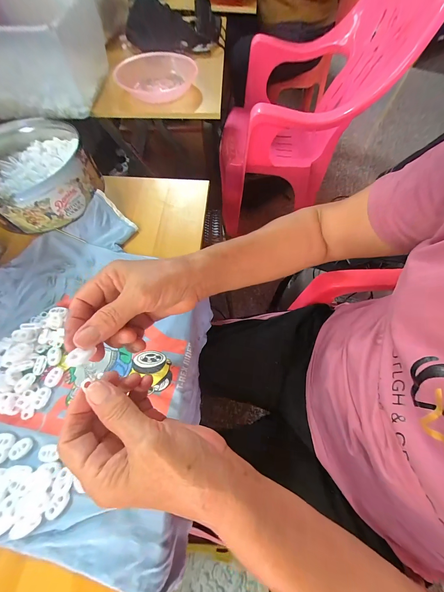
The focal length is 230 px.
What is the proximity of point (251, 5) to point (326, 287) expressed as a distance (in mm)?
1264

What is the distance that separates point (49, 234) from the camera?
0.367 meters

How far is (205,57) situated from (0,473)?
98.9cm

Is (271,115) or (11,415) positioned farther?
(271,115)

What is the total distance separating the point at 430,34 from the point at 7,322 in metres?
0.909

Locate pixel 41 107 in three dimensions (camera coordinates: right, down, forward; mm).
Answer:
(-388, -405, 493)

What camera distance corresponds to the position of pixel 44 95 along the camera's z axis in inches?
19.13

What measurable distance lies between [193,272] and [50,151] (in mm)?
395

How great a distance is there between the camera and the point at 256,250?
288 mm

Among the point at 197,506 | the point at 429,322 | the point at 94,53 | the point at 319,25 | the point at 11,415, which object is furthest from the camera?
the point at 319,25

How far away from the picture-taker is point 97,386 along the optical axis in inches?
7.00

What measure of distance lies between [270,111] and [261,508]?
773 millimetres

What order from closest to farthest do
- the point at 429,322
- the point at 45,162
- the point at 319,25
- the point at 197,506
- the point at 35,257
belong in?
the point at 197,506 → the point at 429,322 → the point at 35,257 → the point at 45,162 → the point at 319,25

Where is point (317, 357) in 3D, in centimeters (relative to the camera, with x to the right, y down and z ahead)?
(14.5, 9.4, 35.0)

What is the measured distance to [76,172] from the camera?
1.159ft

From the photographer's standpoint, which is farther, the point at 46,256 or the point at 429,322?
the point at 46,256

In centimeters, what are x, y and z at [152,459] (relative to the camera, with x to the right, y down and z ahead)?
(-4.5, 10.6, 14.9)

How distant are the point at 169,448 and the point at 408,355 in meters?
0.214

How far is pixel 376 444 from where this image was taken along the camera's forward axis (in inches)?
9.66

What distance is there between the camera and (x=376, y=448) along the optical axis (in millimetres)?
246

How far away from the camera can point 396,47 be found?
0.561m

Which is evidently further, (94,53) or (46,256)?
(94,53)

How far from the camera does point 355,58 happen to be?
67.9 cm
